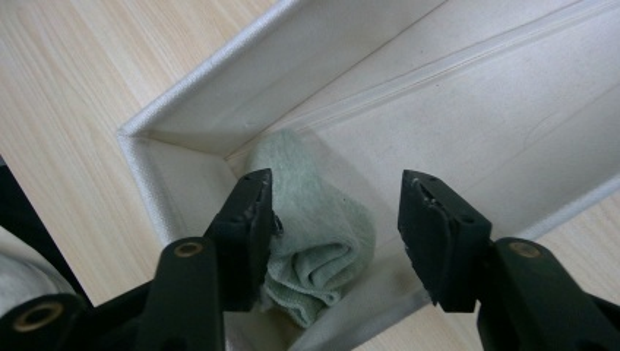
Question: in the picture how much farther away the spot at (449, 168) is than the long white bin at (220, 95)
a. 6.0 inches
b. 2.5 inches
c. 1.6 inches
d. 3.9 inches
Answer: b

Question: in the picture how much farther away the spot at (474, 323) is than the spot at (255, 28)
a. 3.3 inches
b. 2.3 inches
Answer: a

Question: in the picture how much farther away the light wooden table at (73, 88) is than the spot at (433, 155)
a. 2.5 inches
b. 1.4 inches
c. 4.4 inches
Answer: b

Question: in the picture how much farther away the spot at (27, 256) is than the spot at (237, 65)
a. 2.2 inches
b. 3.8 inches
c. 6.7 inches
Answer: c

